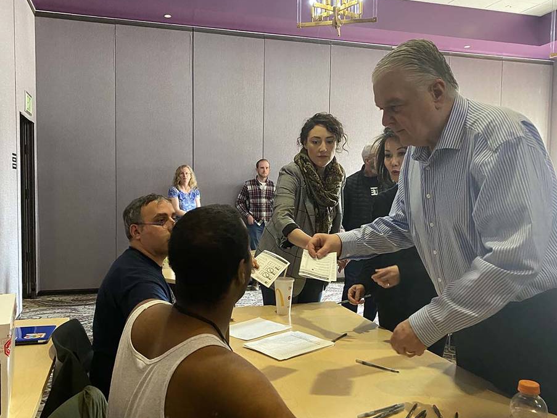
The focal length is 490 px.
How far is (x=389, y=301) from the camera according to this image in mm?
2173

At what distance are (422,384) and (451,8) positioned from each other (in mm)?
6401

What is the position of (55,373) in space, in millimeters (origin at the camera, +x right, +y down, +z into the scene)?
(-655, 483, 1417)

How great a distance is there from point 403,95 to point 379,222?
601mm

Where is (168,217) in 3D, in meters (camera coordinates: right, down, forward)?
(-0.49, 0.04, 2.18)

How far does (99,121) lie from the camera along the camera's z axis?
5.97m

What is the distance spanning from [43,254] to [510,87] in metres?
7.12

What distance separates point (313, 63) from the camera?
6775 mm

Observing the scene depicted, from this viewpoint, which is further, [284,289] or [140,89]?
[140,89]

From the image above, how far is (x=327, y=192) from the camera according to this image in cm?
263

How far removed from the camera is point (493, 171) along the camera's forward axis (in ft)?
4.05

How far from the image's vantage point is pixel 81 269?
19.5 feet

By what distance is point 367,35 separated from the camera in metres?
6.57

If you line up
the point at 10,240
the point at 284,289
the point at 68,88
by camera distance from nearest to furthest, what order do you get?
the point at 284,289
the point at 10,240
the point at 68,88

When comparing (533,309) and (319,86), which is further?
(319,86)

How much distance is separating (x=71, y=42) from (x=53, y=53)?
0.81ft

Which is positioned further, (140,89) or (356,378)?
(140,89)

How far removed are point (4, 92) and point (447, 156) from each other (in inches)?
146

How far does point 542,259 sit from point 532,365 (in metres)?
0.33

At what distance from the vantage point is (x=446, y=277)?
1.45 m

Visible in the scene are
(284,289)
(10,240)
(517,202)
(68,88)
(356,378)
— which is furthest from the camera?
(68,88)

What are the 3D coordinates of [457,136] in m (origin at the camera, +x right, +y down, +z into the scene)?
(0.49, -0.20, 1.36)

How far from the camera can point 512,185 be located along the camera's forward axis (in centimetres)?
120
